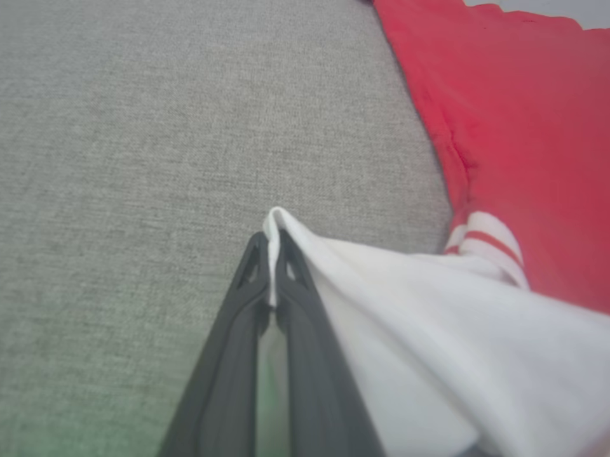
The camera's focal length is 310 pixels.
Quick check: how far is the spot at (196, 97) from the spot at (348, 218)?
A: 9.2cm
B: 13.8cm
A
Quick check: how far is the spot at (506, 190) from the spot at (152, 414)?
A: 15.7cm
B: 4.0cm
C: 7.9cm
A
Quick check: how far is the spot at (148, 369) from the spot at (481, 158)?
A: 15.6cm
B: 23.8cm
A
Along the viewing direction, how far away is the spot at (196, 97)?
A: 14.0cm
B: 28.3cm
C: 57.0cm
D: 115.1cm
A
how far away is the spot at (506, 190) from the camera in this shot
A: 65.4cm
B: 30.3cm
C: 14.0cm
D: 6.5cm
C
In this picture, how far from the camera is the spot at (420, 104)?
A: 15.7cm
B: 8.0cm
A
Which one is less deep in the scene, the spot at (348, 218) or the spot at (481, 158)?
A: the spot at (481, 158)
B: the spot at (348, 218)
B
